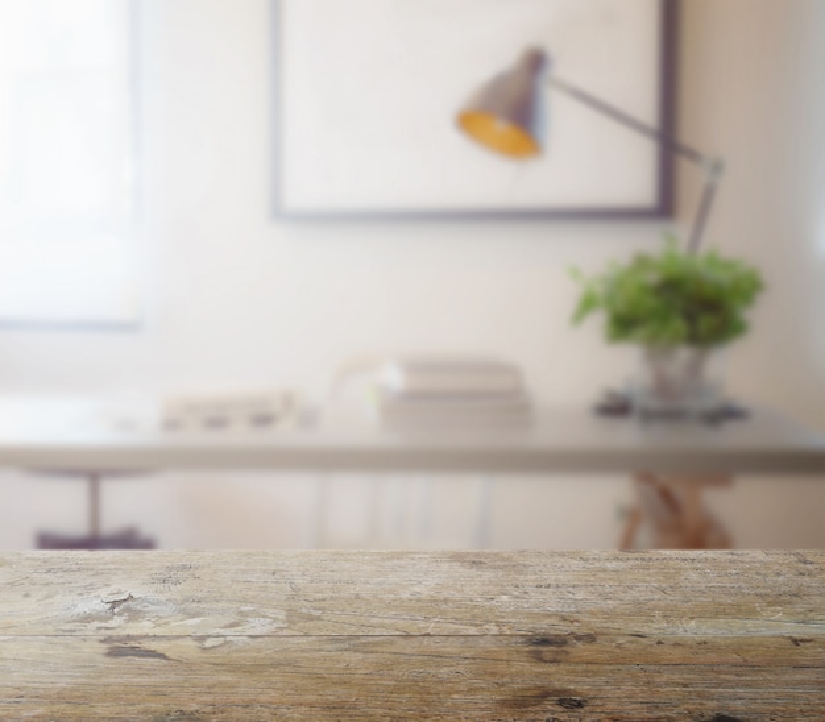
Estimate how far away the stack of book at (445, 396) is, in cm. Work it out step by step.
Edges: (376, 392), (527, 390)
Actual span ≈ 26.3 cm
Apparent span = sqrt((527 - 376)^2 + (392 - 390)^2) = 151 px
Focal length ≈ 940 px
Distance from the camera = focal length * actual span / apparent span = 940 * 26.3 / 151 = 163.7 cm
